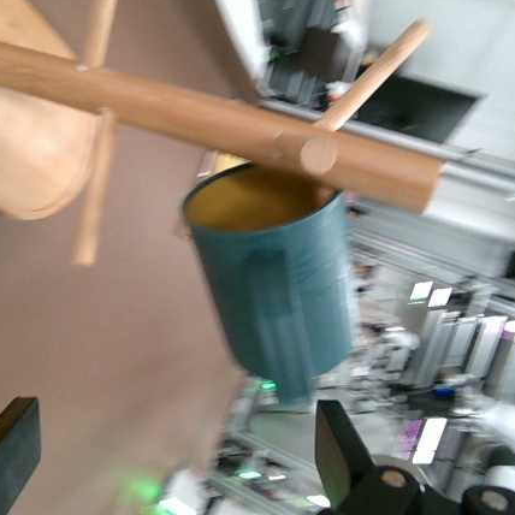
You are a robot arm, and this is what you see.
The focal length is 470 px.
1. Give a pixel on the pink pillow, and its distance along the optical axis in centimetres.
I can't find the pink pillow in this picture.
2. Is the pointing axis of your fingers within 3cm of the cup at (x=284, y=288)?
no
